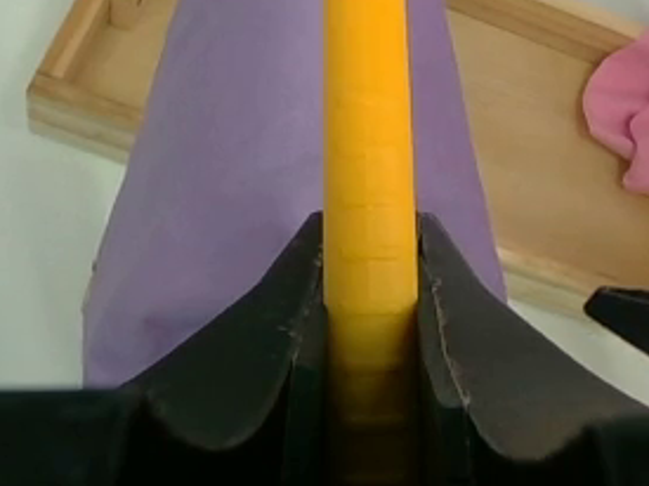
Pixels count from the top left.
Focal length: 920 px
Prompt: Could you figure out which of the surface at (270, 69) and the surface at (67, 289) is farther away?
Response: The surface at (67, 289).

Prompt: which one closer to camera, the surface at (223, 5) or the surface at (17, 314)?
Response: The surface at (223, 5).

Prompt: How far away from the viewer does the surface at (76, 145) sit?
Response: Roughly 60.9cm.

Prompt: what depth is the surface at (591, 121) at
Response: Roughly 70.0cm.

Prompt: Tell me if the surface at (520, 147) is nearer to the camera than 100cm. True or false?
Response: True.

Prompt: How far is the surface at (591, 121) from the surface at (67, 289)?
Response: Roughly 40.1cm.

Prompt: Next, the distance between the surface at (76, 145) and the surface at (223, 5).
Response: Roughly 39.7cm.

